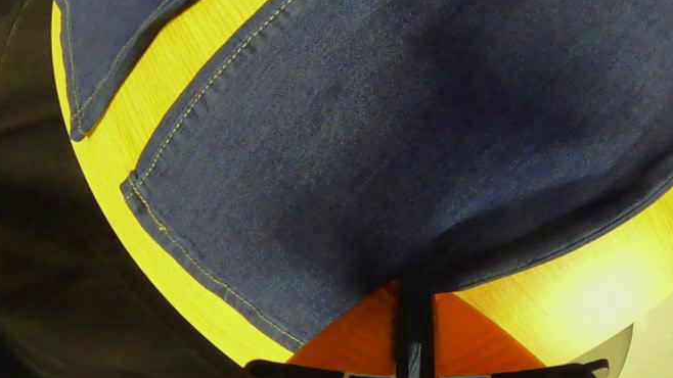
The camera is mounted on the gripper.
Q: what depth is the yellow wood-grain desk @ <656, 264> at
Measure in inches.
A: Around 4.2 in.
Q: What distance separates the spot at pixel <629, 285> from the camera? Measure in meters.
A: Looks like 0.114 m.
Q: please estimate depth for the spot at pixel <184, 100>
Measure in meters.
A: 0.163 m or so.
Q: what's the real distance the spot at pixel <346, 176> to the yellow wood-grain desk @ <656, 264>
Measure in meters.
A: Roughly 0.172 m.
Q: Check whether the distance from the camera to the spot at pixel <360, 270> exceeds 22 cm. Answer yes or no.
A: No.
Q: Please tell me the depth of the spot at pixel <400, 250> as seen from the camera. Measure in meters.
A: Roughly 0.143 m from the viewpoint.
